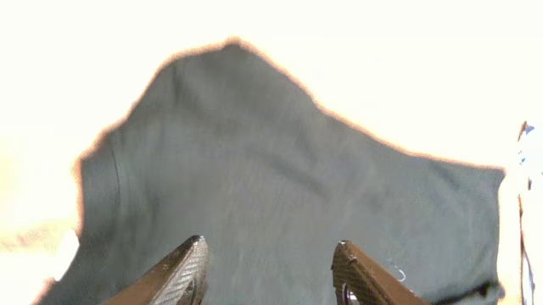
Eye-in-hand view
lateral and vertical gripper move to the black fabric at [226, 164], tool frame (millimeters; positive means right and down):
-40, 44
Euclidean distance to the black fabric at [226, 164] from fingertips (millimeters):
155
